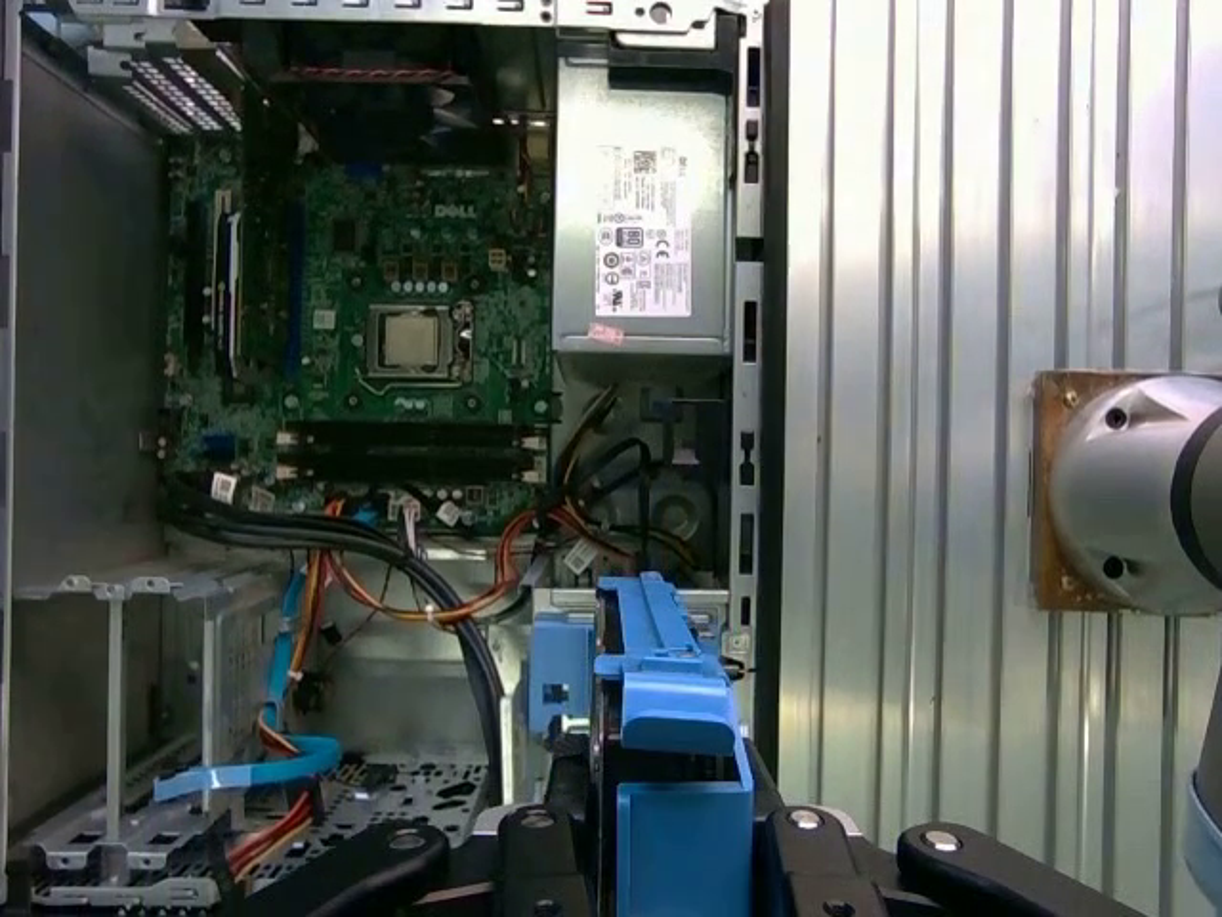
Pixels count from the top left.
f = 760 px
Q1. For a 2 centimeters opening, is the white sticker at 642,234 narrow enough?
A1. no

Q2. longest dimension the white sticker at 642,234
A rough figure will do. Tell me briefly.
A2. close to 7 centimeters

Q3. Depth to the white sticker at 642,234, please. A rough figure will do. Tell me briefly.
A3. It's 34 centimeters away.

